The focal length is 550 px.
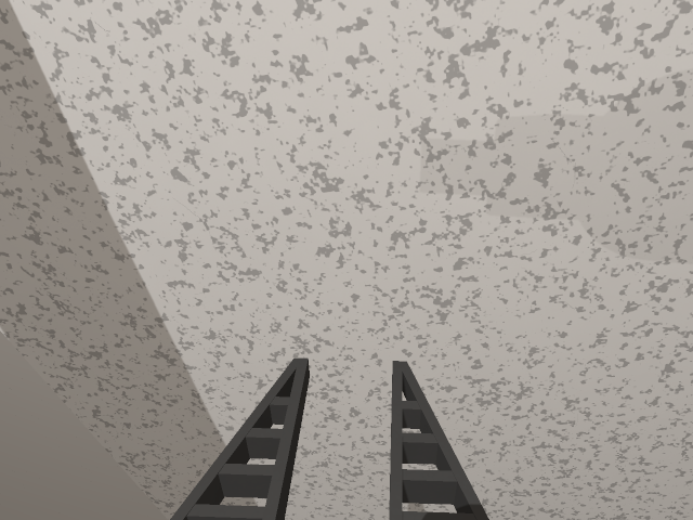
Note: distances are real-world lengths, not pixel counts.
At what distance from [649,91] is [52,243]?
0.919ft

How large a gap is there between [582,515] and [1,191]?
1.348 feet

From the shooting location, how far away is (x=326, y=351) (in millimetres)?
310

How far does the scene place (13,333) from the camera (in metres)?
0.33

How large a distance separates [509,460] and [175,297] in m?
0.23

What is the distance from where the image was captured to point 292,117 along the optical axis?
225mm

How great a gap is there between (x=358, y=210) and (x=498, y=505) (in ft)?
0.87

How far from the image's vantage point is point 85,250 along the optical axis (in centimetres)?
28.6

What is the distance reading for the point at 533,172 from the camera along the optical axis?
0.739 ft

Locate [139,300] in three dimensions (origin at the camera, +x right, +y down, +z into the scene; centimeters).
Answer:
(-11.1, 2.2, 30.4)

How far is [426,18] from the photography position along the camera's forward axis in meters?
0.20

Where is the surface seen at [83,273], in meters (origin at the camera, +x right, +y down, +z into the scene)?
(-0.136, 0.007, 0.296)

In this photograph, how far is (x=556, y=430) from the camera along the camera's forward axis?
0.33 m

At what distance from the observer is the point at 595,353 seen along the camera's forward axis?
28.4 cm

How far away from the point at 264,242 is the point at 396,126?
0.09 m

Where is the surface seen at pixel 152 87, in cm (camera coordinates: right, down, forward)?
(-7.8, -6.9, 22.6)

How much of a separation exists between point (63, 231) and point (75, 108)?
0.07 m

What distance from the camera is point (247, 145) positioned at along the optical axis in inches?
9.30
